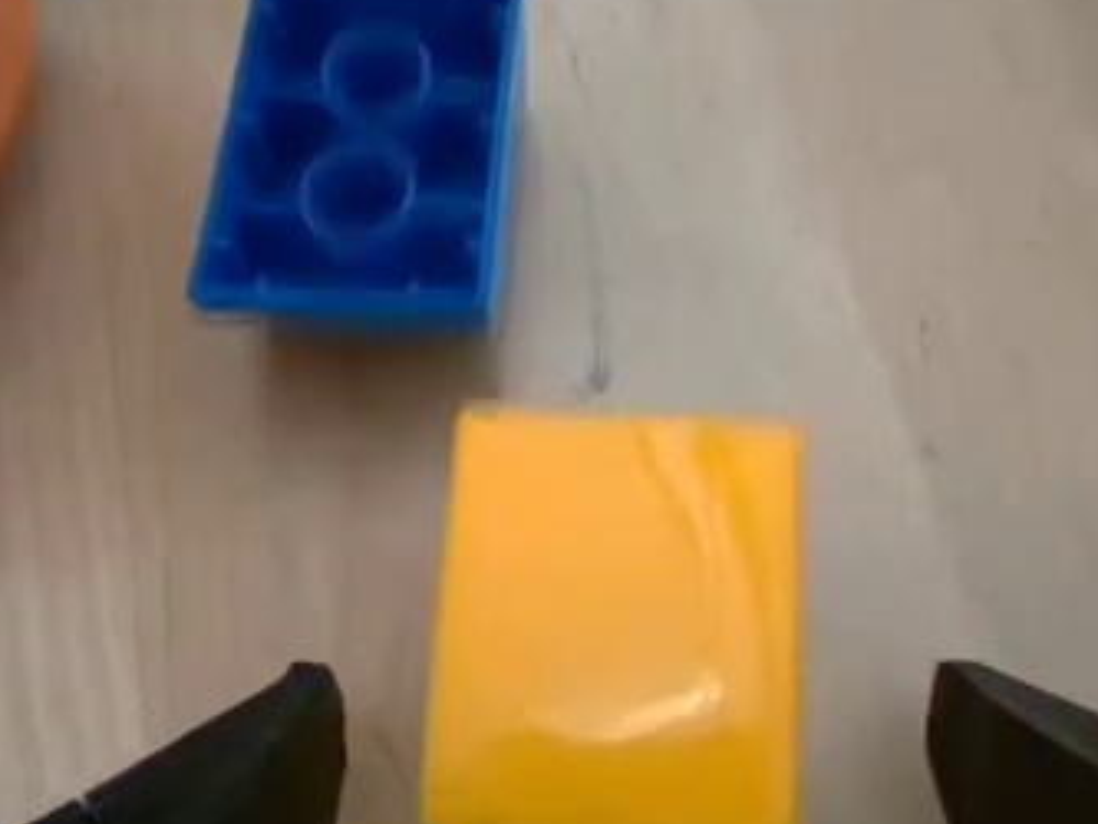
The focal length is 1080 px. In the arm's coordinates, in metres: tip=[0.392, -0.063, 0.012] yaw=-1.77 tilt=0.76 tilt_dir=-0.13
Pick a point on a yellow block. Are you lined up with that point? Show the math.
Yellow block: at (608, 766)
Spot straight below the gripper: (632, 703)
Offset right in the image ~ -0.002 m
Offset up in the image ~ -0.011 m
Image right, in the arm's axes = (cos(yaw), sin(yaw)) = (cos(-1.77), sin(-1.77)) = (-0.198, -0.980)
Image up, in the arm's axes = (-sin(yaw), cos(yaw)) = (0.980, -0.198)
Move = offset right * image right + offset up * image up = -0.002 * (-0.198, -0.980) + (-0.011) * (0.980, -0.198) = (-0.010, 0.004) m
New position = tip + move = (0.392, -0.063) + (-0.010, 0.004) = (0.382, -0.059) m
Distance to move = sqrt((-0.010)**2 + 0.004**2) = 0.011 m
Lined up (within 0.02 m)? 0.011 < 0.02, so yes
